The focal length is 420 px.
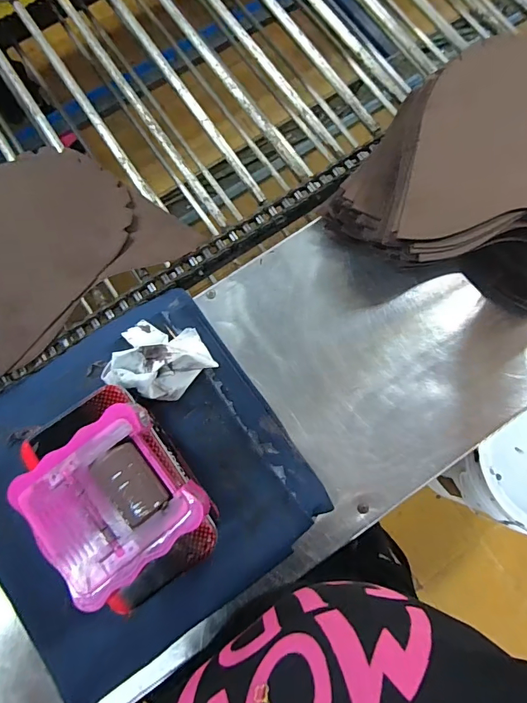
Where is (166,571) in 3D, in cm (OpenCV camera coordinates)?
(-7.5, 16.5, 31.5)

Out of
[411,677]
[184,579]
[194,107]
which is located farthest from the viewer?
[194,107]

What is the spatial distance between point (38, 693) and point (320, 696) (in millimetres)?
318

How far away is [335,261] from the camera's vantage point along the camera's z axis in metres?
0.484

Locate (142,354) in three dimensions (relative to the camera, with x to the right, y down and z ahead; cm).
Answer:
(-11.9, 0.2, 39.9)

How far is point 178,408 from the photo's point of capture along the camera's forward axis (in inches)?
16.81

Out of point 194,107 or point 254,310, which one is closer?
point 254,310

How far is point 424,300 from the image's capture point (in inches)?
18.97

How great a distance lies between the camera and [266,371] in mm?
459

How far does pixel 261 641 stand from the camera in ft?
0.878

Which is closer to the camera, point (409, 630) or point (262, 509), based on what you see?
point (409, 630)

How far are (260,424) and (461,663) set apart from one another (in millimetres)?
256

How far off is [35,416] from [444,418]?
0.422 metres

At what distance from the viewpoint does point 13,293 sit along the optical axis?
18.39 inches

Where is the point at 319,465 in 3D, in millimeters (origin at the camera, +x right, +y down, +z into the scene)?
(54, 117, 443)

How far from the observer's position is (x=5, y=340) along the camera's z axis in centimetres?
45.3

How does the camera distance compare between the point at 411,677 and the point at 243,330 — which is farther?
the point at 243,330

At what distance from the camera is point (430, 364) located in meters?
0.469

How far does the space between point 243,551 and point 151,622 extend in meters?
0.108

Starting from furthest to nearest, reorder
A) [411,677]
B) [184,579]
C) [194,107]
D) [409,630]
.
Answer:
1. [194,107]
2. [184,579]
3. [409,630]
4. [411,677]

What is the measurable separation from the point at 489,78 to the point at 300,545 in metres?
0.499

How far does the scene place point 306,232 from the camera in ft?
1.606

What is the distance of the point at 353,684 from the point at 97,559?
17.3cm
